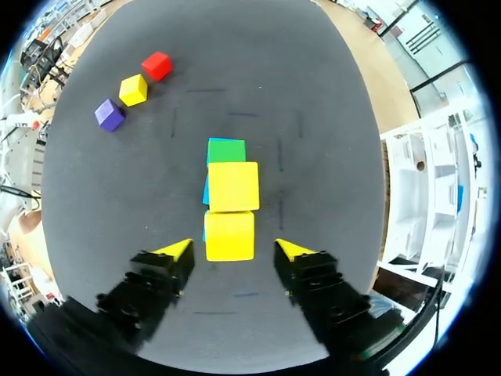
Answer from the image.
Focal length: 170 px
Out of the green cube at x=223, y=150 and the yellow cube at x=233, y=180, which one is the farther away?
the green cube

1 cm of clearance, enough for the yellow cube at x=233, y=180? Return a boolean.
false

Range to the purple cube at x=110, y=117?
15.1 cm

